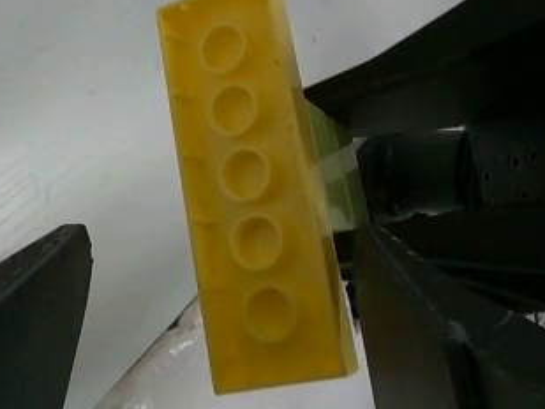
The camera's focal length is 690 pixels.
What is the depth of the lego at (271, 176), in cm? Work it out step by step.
Actual size ≈ 3.2 cm
Endpoints: (185, 191), (320, 169)
Size in pixels = √((320 - 185)² + (191 - 169)²) = 137 px
Depth = focal length × actual size / size in pixels = 690 × 3.2 / 137 = 16.1 cm
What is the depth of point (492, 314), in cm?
9.4
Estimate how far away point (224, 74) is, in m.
0.165
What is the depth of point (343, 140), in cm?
19.4
